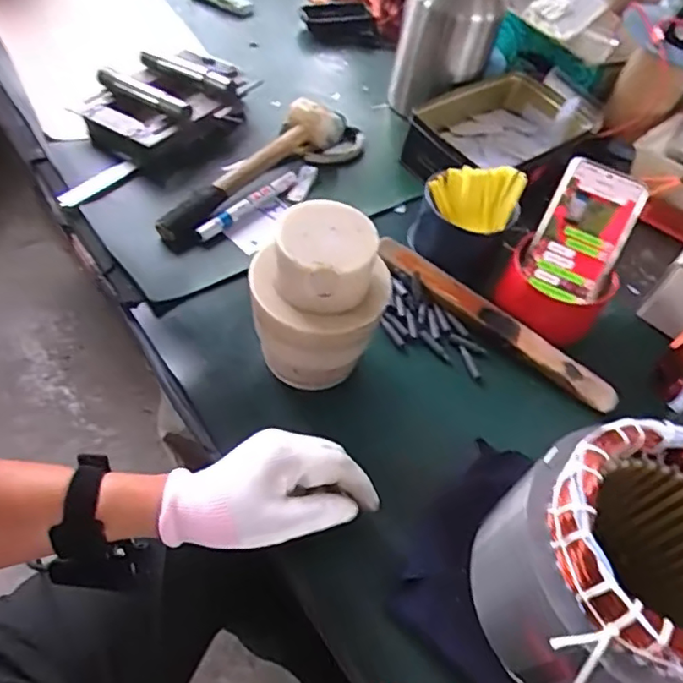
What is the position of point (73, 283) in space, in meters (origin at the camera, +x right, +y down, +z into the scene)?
(-0.675, -0.146, 1.480)

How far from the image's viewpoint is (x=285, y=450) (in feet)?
1.372

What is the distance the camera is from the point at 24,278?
1.504 meters

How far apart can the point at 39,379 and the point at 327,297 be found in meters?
1.173

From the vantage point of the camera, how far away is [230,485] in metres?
0.421

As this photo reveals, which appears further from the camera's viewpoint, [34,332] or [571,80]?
[34,332]

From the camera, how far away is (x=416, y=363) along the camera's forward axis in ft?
1.902

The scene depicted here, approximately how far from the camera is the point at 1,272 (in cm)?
151.1

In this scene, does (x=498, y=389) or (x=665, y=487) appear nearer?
(x=665, y=487)

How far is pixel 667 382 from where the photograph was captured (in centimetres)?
50.7

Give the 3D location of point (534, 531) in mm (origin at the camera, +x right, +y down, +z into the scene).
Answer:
(113, 111, 344)

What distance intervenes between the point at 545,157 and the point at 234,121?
1.319 feet

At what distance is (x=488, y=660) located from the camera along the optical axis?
41.3 centimetres

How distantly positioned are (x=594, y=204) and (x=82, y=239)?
1.756 ft

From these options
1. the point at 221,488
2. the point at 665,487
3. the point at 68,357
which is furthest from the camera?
the point at 68,357

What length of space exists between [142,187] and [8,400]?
0.918 m

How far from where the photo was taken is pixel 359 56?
0.921 metres

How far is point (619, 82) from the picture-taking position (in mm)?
846

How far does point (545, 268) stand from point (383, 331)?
183 mm

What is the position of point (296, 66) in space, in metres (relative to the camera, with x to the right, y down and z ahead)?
(-0.070, -0.424, 0.907)

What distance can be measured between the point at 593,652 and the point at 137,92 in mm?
705

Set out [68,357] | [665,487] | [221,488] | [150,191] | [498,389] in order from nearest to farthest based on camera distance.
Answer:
[665,487]
[221,488]
[498,389]
[150,191]
[68,357]
